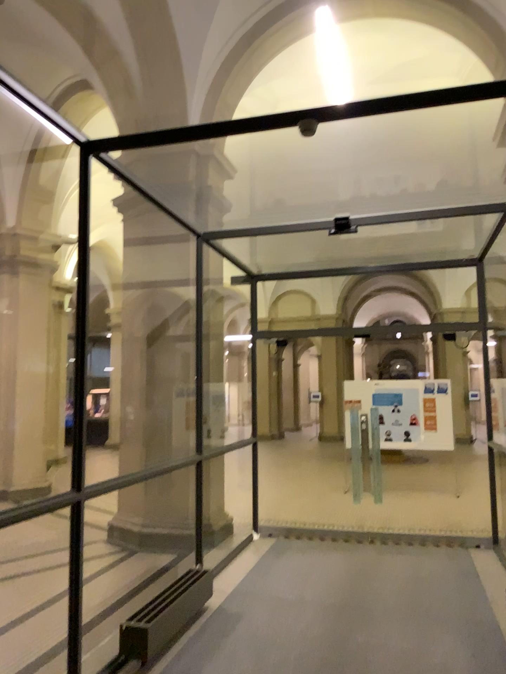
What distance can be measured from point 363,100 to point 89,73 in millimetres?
1368

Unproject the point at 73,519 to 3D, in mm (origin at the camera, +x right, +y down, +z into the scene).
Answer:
(-991, 1052, 3117)

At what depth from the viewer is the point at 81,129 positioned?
323 cm

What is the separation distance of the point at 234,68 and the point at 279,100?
32 centimetres

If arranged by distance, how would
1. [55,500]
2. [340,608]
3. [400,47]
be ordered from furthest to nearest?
[340,608]
[55,500]
[400,47]

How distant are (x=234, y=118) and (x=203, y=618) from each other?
11.8 feet

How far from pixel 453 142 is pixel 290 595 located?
12.1 ft

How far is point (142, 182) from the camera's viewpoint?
3.87 metres

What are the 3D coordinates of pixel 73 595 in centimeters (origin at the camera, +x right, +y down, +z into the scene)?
(-97, 145, 307)

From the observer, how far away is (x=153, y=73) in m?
2.70

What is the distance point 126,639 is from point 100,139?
3.02m

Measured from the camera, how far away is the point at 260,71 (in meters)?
2.79

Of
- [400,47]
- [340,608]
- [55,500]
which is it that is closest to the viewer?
[400,47]

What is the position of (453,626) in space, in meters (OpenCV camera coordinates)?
(1.47, 2.16, 4.08)

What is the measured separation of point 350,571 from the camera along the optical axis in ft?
16.3

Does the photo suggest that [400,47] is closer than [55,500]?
Yes

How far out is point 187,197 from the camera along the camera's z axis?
14.6 ft

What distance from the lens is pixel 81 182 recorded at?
338cm

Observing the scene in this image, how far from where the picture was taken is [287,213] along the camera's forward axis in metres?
4.49

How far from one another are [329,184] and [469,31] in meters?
1.59

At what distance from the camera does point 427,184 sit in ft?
12.9
